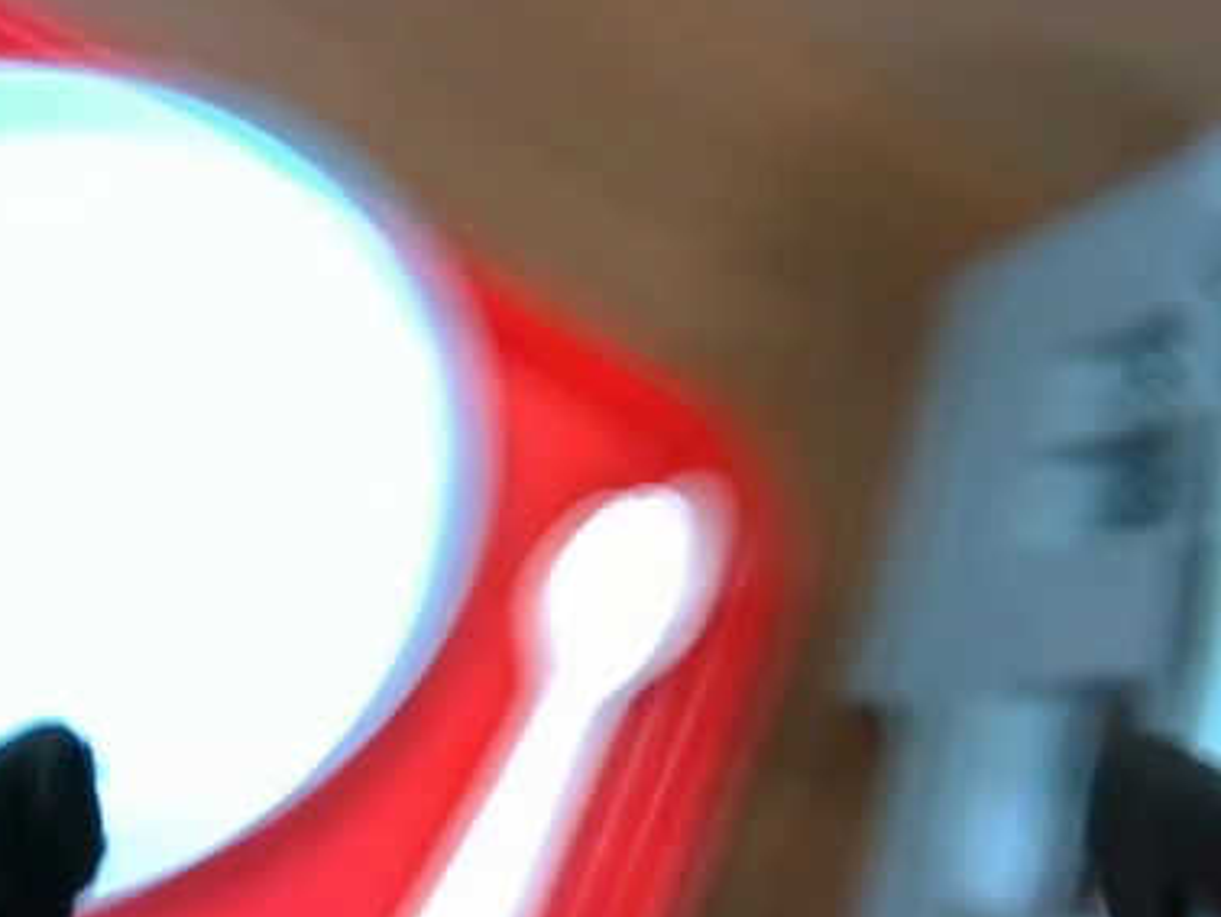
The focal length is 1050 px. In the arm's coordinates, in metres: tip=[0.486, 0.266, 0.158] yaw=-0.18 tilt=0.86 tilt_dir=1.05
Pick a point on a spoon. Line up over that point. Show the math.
Spoon: at (613, 620)
Going straight down, the gripper lands at: (336, 787)
Gap right in the picture ~ 0.062 m
Gap up in the picture ~ 0.040 m
Picture right, in the arm's axes = (cos(yaw), sin(yaw)) = (cos(-0.18), sin(-0.18)) = (0.984, -0.179)
Picture up, in the arm's axes = (-sin(yaw), cos(yaw)) = (0.179, 0.984)
Move = gap right * picture right + gap up * picture up = 0.062 * (0.984, -0.179) + 0.040 * (0.179, 0.984) = (0.068, 0.028) m
Target = tip + move = (0.486, 0.266) + (0.068, 0.028) = (0.554, 0.294) m
Length of the move = sqrt(0.068**2 + 0.028**2) = 0.074 m
Lined up to begin with (within 0.02 m)? 0.074 >= 0.02, so no
